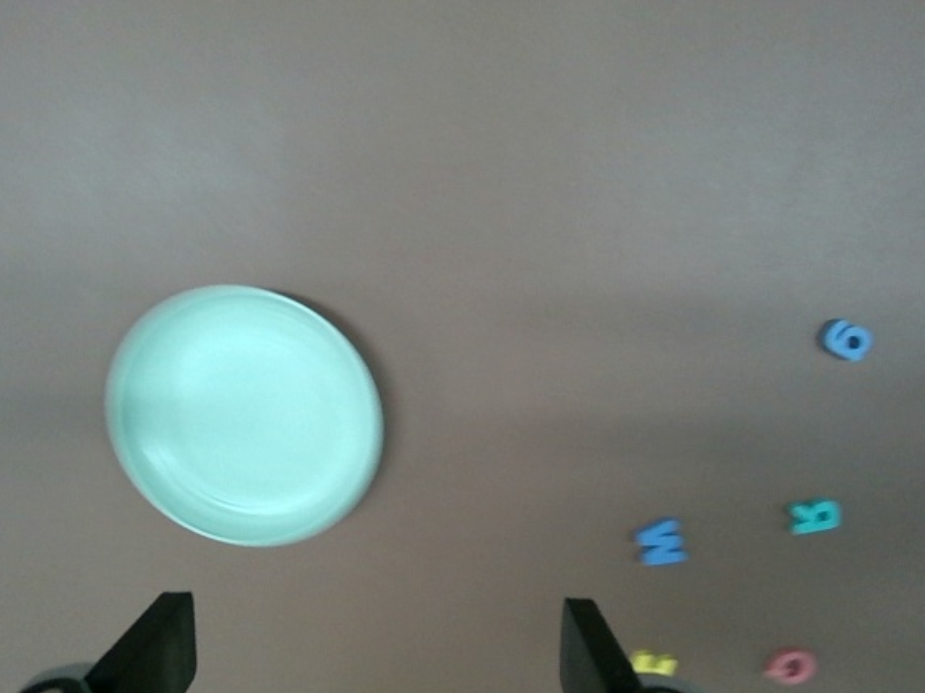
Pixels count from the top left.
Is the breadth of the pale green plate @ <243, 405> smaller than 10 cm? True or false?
False.
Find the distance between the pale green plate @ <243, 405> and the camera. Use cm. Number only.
47.9
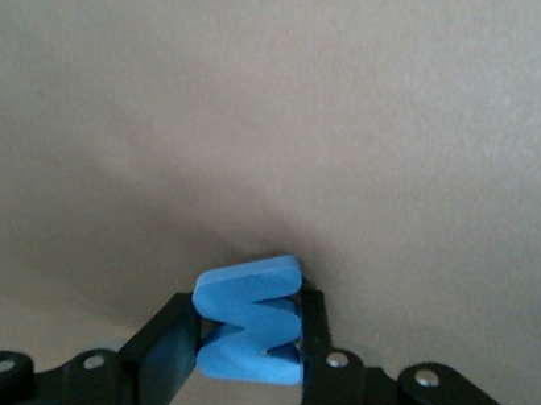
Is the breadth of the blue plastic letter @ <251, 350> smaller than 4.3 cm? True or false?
True.
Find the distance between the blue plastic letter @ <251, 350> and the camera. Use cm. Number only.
14.5
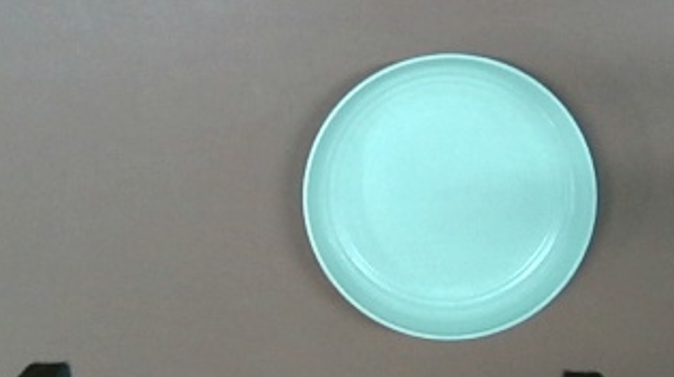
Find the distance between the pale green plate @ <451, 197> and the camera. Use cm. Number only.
58.3
